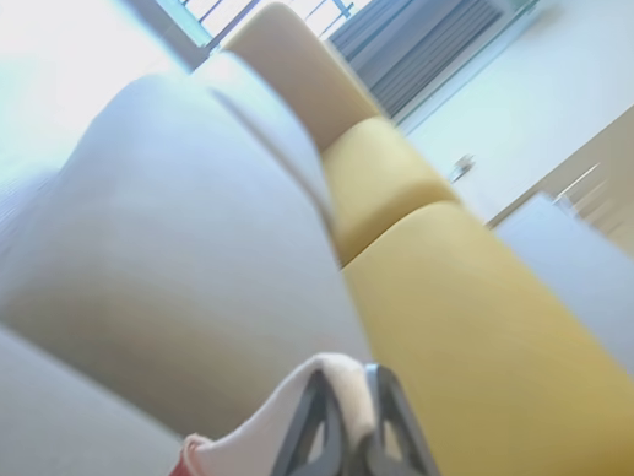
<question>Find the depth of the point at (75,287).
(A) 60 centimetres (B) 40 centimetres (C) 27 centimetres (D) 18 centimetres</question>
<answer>A</answer>
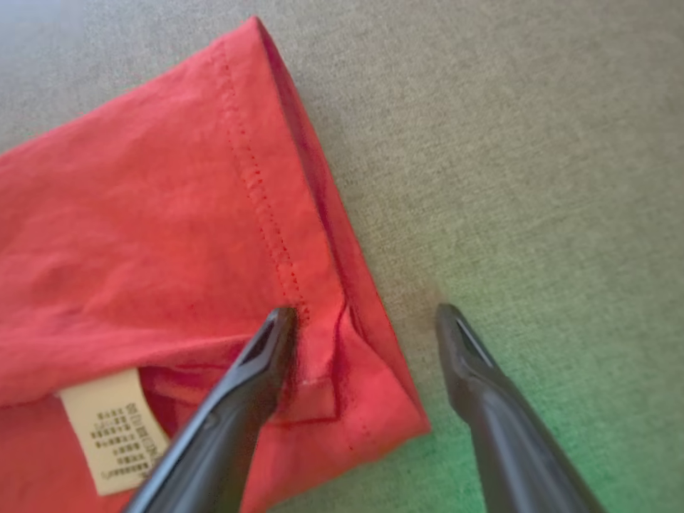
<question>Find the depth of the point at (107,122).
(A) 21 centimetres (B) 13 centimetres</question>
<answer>B</answer>
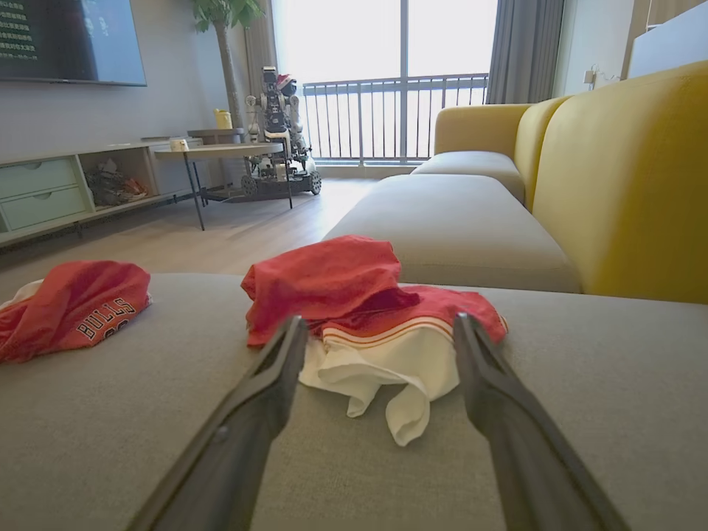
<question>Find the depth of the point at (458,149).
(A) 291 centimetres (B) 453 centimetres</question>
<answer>A</answer>
